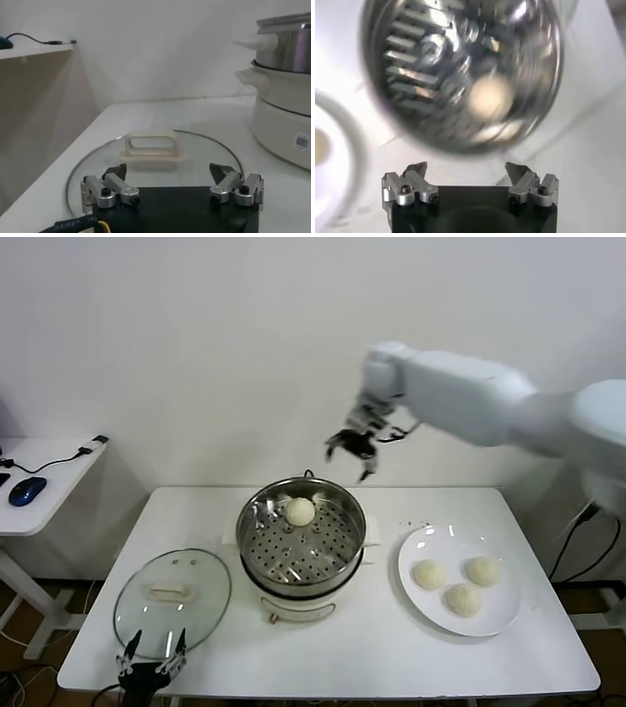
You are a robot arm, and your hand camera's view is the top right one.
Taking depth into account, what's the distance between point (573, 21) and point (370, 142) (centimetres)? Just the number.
62.7
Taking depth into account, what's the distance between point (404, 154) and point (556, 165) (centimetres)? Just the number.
42.3
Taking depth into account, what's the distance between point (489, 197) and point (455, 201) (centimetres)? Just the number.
2.5
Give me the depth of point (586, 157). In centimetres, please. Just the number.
63.7
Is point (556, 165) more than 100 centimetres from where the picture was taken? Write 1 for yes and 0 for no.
0
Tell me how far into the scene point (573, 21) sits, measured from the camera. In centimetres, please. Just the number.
60.3
